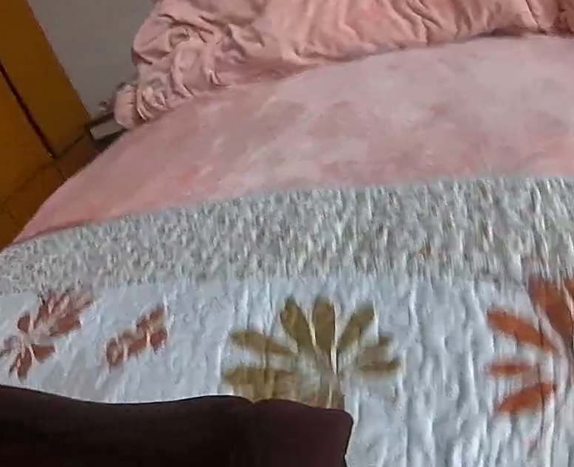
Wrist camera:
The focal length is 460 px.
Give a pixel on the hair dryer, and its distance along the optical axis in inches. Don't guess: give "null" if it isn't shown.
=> null
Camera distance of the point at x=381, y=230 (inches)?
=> ~17.7 inches
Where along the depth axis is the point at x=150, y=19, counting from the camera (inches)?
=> ~50.9 inches
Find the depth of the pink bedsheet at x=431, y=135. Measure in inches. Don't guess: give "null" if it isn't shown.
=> ~23.8 inches
